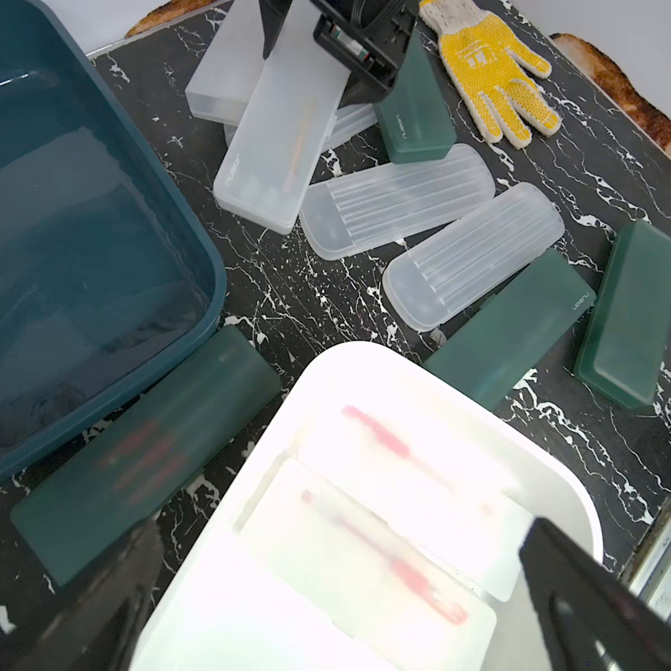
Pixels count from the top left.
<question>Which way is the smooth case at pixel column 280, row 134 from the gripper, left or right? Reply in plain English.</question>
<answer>It's left for the smooth case at pixel column 280, row 134.</answer>
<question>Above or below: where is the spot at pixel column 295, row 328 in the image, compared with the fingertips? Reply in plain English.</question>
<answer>In the image, the spot at pixel column 295, row 328 is above the fingertips.</answer>
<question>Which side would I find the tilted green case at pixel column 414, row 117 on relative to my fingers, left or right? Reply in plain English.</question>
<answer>I'm going with right.</answer>
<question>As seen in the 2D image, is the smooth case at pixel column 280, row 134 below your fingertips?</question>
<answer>No.</answer>
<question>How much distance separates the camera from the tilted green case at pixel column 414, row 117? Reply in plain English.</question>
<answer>Roughly 39.2 cm from the viewpoint.</answer>
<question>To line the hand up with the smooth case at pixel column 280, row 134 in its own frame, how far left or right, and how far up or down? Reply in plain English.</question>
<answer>Move 5.3 cm left and 8.1 cm up.</answer>
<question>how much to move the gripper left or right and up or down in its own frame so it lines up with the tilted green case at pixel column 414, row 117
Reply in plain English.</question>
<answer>It's 7.1 cm right and 9.4 cm up.</answer>
